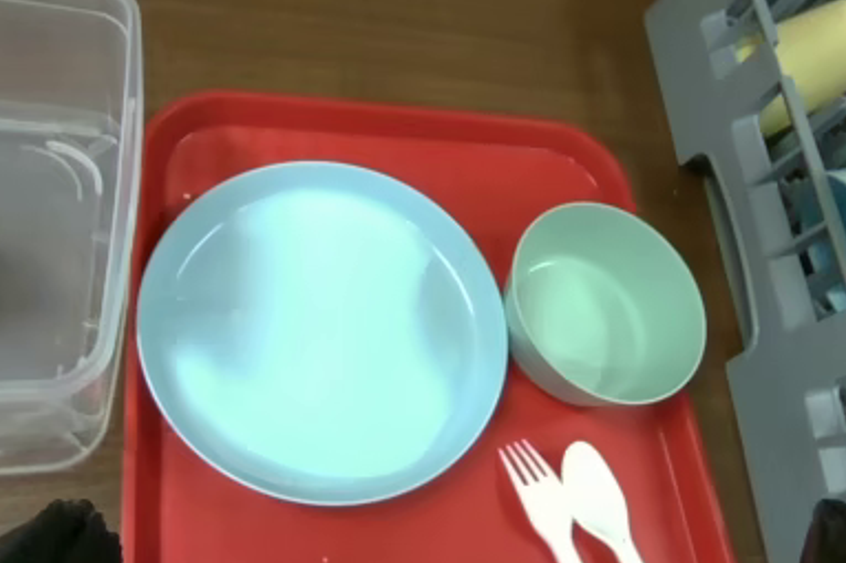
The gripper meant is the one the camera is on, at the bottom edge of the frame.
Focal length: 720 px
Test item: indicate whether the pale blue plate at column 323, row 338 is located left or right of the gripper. For the pale blue plate at column 323, row 338, it's left.
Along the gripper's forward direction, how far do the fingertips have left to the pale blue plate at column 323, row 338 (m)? 0.251 metres in the pointing direction.
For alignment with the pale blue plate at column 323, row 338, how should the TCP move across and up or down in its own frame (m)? Move the gripper 0.070 metres to the left and 0.117 metres down.
